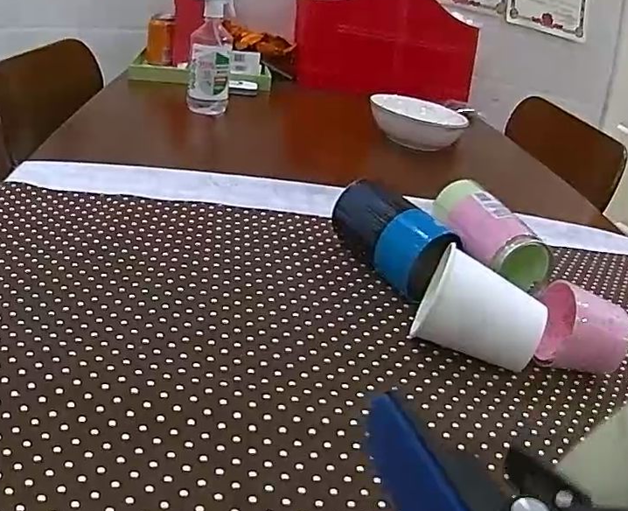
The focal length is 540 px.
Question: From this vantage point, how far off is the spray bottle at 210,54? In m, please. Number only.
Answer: 0.806

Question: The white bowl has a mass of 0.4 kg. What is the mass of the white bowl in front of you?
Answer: The white bowl has a mass of 0.4 kg.

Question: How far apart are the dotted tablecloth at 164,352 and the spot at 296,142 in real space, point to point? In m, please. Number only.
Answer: 0.501

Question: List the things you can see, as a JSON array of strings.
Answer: ["white cup", "pink cup", "pink and green container", "black and blue cylinder", "white bowl", "clear bottle", "green tray", "large red object", "polka-dot tablecloth", "wooden table", "chairs"]

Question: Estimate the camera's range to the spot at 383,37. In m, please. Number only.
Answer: 1.134

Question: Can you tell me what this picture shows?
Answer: A gripper reaches over a table partly covered with a brown polka-dot cloth, where several cups and cylindrical containers lie on their sides, with a bowl, a clear bottle and chairs further back.

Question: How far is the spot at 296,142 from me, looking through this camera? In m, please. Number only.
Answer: 0.778

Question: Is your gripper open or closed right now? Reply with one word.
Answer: Open

